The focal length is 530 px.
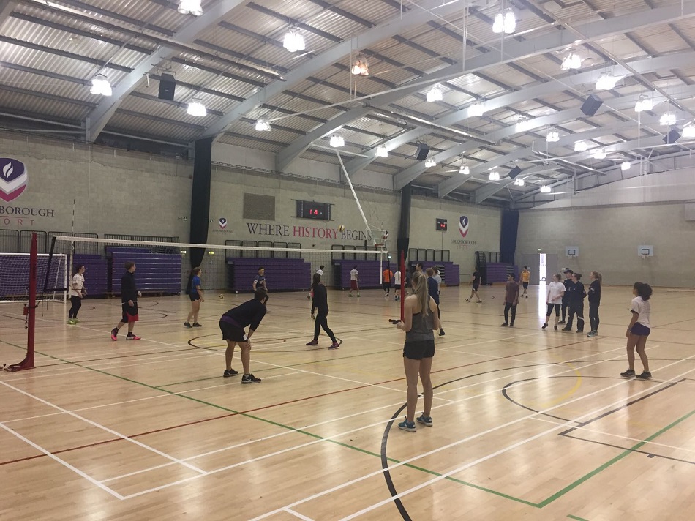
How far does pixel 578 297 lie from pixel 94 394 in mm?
12291

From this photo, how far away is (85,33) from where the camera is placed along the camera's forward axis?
16.9 meters

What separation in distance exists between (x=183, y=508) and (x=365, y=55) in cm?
2001

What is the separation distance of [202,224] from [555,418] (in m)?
22.8

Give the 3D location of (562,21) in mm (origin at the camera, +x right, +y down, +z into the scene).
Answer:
(6831, -7600, 16797)

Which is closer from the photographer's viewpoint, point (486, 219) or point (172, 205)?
point (172, 205)

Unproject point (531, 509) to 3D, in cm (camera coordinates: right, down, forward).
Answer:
(142, 192, 407)

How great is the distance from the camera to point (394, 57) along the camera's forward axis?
2183 cm

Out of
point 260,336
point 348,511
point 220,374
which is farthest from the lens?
point 260,336

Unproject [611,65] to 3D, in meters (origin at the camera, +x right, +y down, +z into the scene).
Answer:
(10.44, -7.71, 20.89)

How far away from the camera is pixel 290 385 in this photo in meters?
8.19

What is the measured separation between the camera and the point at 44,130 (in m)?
22.5

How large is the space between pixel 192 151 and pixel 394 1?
1414 centimetres

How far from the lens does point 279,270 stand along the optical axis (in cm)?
2998

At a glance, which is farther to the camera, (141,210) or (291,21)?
(141,210)

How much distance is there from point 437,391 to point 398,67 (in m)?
17.9

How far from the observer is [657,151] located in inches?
1511

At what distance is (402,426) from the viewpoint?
603 centimetres

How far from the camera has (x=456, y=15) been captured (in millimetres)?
18531

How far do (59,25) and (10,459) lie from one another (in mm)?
16566

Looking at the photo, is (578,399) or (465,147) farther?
(465,147)

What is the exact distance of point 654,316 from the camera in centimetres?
1920

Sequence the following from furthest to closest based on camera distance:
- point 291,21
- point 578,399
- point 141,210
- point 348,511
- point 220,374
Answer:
1. point 141,210
2. point 291,21
3. point 220,374
4. point 578,399
5. point 348,511
